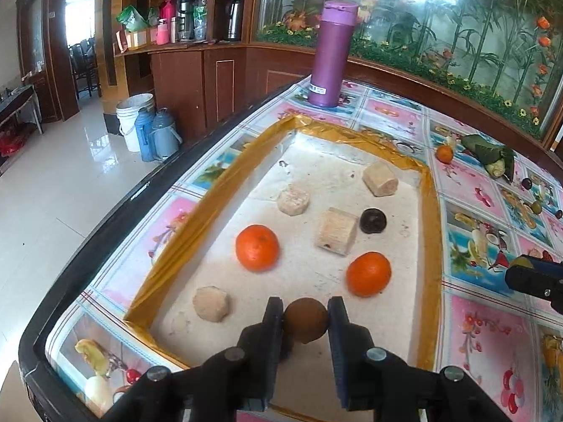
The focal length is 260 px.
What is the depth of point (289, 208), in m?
0.24
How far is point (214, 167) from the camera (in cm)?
28.1
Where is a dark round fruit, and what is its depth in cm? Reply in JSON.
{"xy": [306, 317], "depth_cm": 10.9}
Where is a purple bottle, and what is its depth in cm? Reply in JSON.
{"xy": [337, 17], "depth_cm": 31.8}
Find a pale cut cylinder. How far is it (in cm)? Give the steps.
Position in the image: (379, 176)
Edges: (370, 165), (390, 195)
Apparent span = √((390 − 370)² + (195 − 165)²) = 36 px
Actual span ≈ 4.1 cm
Depth = focal length × actual span ÷ apparent span = 260 × 4.1 ÷ 36 = 29.6 cm
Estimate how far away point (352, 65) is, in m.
1.04
